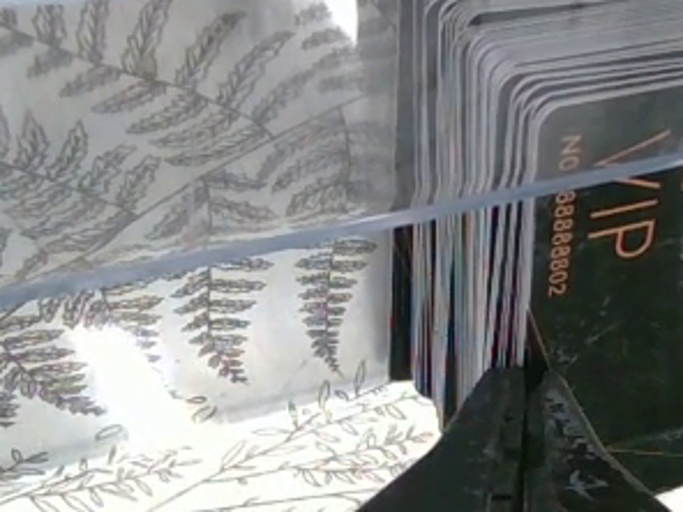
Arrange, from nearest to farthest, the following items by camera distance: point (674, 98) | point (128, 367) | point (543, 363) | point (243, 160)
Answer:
point (674, 98)
point (543, 363)
point (243, 160)
point (128, 367)

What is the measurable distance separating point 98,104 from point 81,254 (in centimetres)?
2.7

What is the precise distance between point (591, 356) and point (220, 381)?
7.8cm

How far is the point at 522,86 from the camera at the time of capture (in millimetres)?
123

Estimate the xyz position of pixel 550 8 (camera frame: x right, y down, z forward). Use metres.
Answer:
(0.029, -0.035, 0.137)

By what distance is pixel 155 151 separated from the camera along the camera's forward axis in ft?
0.528

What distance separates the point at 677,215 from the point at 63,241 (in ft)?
0.314

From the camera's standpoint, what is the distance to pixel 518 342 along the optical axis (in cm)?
13.9

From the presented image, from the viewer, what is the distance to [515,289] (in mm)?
135

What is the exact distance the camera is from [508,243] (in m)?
0.133

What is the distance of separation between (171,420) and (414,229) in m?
0.061

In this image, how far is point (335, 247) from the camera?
0.596ft

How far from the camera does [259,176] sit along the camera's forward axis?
168 mm

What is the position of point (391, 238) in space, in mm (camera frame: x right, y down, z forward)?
(10, -3, 183)

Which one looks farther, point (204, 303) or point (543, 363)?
point (204, 303)

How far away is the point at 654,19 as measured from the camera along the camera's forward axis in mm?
133

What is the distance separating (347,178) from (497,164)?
0.153ft

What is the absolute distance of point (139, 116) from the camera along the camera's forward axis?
0.157 meters

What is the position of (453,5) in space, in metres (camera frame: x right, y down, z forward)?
(0.016, -0.035, 0.141)

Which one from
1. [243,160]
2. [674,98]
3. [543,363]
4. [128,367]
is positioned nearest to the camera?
[674,98]

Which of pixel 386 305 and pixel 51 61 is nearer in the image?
pixel 51 61

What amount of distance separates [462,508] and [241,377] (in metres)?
0.109
